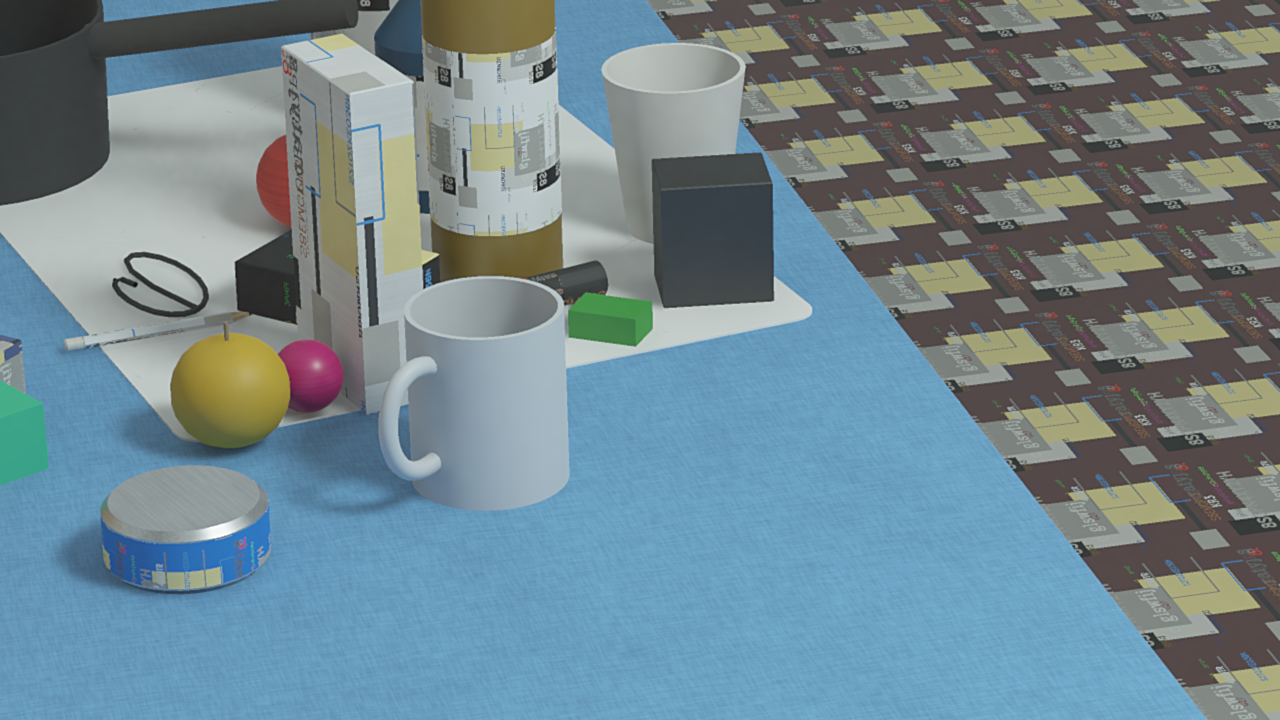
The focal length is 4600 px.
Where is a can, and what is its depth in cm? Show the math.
Location: (185, 529)
Edge pixels: (102, 535), (269, 524)
Apparent size = √((269 − 102)² + (535 − 524)²) = 167 px
Physical size ≈ 8.4 cm
Depth = focal length × physical size / apparent size = 4600 × 8.4 / 167 = 231.4 cm
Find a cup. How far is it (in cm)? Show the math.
Location: (668, 114)
Edge pixels: (615, 150), (737, 130)
Apparent size = √((737 − 615)² + (150 − 130)²) = 124 px
Physical size ≈ 7.2 cm
Depth = focal length × physical size / apparent size = 4600 × 7.2 / 124 = 267.1 cm
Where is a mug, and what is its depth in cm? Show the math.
Location: (481, 394)
Edge pixels: (468, 278), (475, 509)
Apparent size = √((475 − 468)² + (509 − 278)²) = 231 px
Physical size ≈ 12.6 cm
Depth = focal length × physical size / apparent size = 4600 × 12.6 / 231 = 250.9 cm
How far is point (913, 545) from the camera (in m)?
2.336
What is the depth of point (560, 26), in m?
3.055
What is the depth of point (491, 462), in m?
2.373
